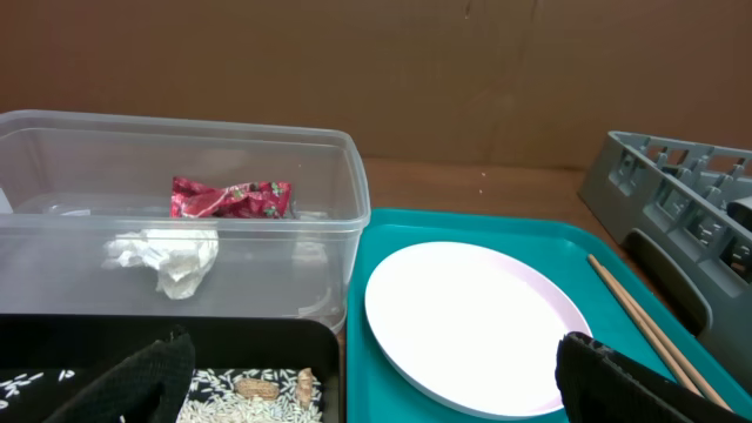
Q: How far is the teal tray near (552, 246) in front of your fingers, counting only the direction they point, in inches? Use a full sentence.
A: Ignoring sideways offset, the teal tray near (552, 246) is ahead of the fingertips along the approach axis by 12.7 inches.
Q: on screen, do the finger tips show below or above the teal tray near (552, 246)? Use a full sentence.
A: The finger tips appear below the teal tray near (552, 246) in the image.
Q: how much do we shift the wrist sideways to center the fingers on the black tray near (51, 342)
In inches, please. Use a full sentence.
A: The left-right offset of the black tray near (51, 342) with respect to the end effector is 8.1 inches to the left.
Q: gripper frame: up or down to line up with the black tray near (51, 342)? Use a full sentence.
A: In the gripper's own frame, the vertical direction toward the black tray near (51, 342) is down.
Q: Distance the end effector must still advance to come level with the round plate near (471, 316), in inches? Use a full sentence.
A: The fingertips would come level with the round plate after a forward move of 7.4 inches.
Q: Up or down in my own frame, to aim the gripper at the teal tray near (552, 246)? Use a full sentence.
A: To aim directly at the teal tray near (552, 246), the end effector must shift, in its own frame, down.
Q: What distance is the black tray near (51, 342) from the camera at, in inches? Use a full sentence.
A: The camera is separated from the black tray near (51, 342) by 9.4 inches.
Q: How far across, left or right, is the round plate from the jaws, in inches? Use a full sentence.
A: The TCP must translate sideways to align with the round plate, by 3.3 inches to the right.
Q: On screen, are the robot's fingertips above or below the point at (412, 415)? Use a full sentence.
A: In the picture, the robot's fingertips are above the point at (412, 415).
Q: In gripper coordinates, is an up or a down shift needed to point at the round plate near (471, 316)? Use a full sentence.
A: For pointing at the round plate near (471, 316), the required vertical shift in the tool frame is down.
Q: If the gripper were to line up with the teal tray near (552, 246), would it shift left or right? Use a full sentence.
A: Relative to my fingers, the teal tray near (552, 246) is on my right.
